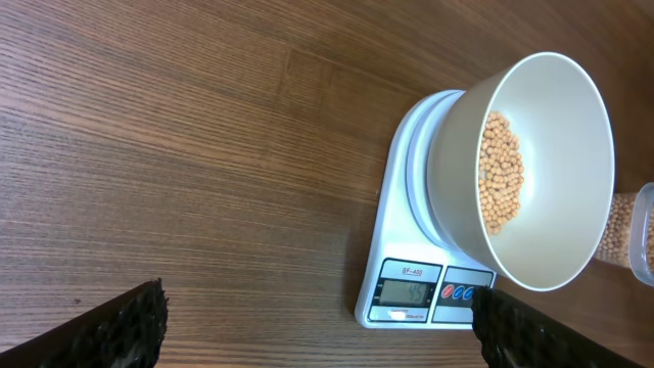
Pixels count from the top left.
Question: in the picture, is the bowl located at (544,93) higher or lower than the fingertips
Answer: In the picture, the bowl located at (544,93) appears higher than the fingertips.

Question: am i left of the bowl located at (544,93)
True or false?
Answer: true

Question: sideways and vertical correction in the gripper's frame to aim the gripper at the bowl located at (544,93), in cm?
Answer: Move 17.8 cm right and 2.1 cm up.

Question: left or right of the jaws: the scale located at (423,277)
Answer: I'm going with right.

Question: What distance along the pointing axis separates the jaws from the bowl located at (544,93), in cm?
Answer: About 20.5 cm along the axis.

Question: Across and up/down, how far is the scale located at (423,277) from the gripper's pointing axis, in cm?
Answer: It's 8.3 cm right and 12.4 cm down.

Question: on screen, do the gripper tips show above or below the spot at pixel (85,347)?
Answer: In the image, the gripper tips are above the spot at pixel (85,347).

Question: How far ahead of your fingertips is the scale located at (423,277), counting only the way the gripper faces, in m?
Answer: Close to 0.150 m.

